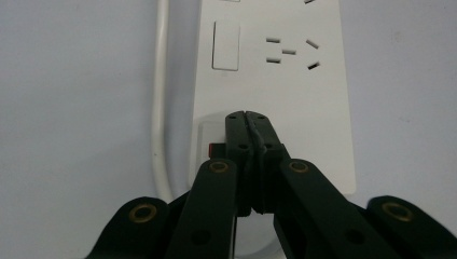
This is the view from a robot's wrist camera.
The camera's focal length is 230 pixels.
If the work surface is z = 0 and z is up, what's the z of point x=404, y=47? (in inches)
0.0

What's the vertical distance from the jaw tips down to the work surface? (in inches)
1.1

